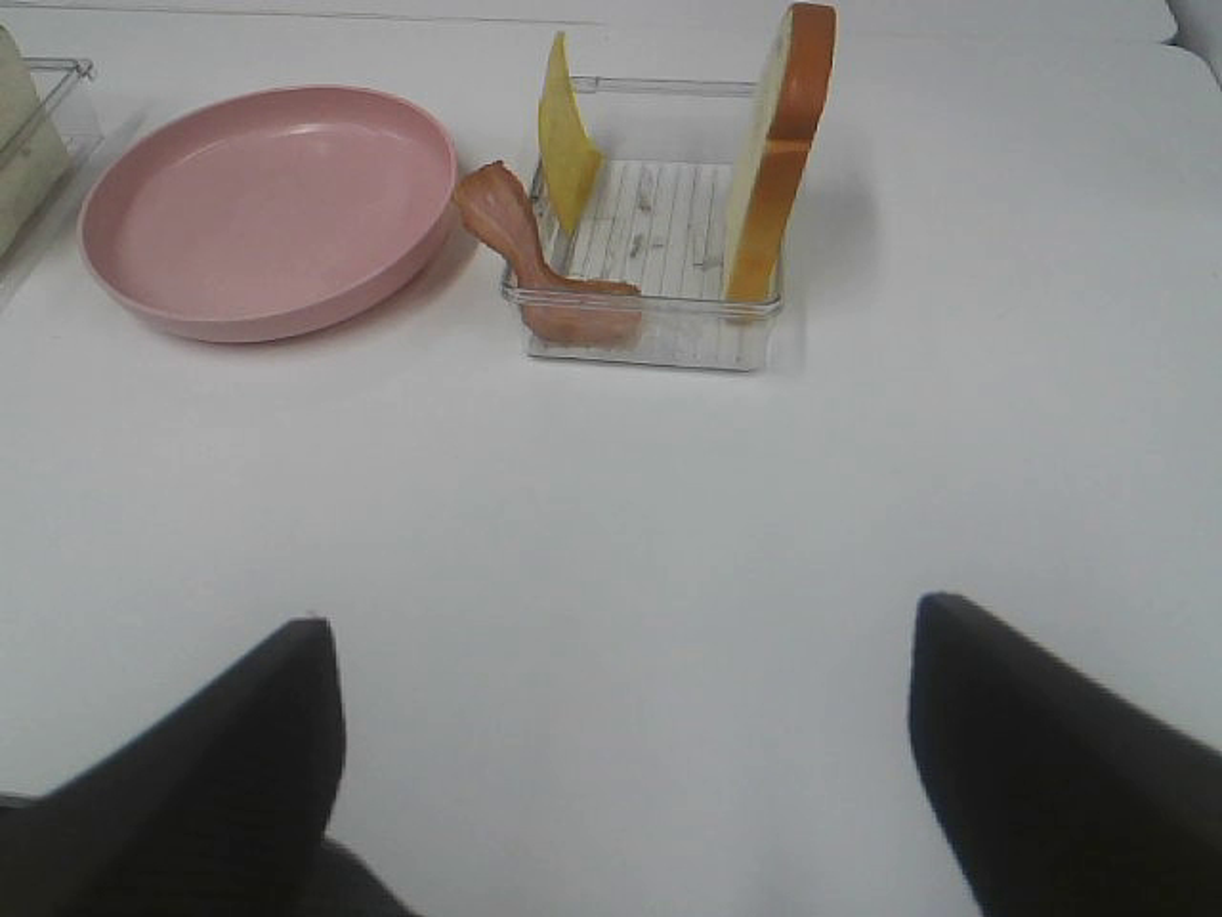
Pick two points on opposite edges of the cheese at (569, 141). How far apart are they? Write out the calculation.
Physical size ≈ 9.3 cm
Opposite edges: (552, 44), (582, 215)
Size in the image = √((582 − 552)² + (215 − 44)²) = 174 px
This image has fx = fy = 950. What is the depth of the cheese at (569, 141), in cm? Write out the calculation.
Distance from the camera = focal length × physical size ÷ size in the image = 950 × 9.3 ÷ 174 = 50.8 cm
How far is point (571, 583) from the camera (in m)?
0.398
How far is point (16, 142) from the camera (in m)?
0.549
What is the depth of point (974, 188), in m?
0.554
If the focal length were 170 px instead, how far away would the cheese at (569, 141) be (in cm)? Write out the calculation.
Distance from the camera = focal length × physical size ÷ size in the image = 170 × 9.3 ÷ 174 = 9.1 cm
